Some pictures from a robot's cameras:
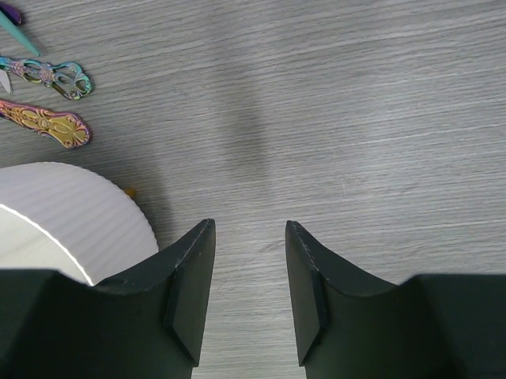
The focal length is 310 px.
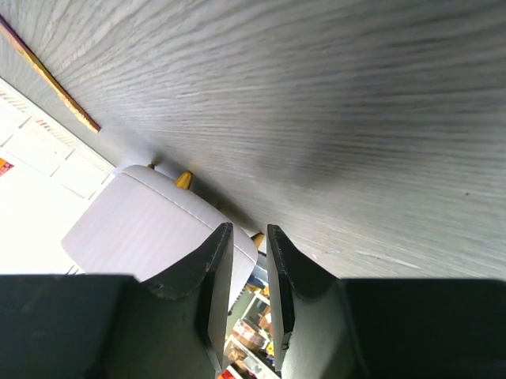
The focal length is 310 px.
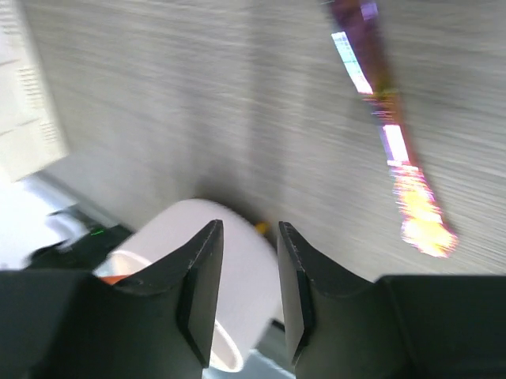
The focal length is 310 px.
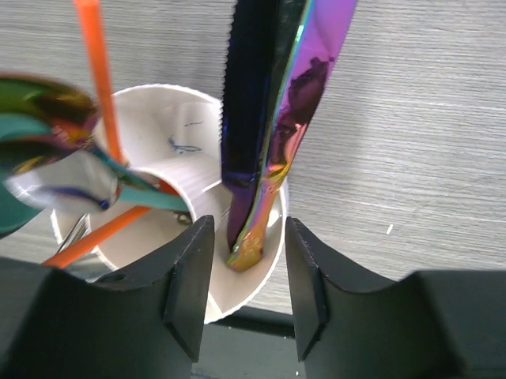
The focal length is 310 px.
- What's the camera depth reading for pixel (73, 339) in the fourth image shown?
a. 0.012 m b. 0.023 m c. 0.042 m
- c
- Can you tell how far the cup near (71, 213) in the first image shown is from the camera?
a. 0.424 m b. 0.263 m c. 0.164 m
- c
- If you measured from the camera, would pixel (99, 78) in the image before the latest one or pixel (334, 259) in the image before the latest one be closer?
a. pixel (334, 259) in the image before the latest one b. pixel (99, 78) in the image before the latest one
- a
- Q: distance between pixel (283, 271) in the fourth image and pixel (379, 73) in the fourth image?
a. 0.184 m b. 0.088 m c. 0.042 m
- a
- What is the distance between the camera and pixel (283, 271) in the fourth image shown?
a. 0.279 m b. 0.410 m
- a
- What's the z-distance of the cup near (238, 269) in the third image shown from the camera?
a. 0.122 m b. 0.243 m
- b
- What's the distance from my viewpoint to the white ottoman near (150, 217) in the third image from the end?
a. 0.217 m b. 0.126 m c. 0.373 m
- a
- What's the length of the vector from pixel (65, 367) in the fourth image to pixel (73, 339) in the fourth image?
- 0.003 m.
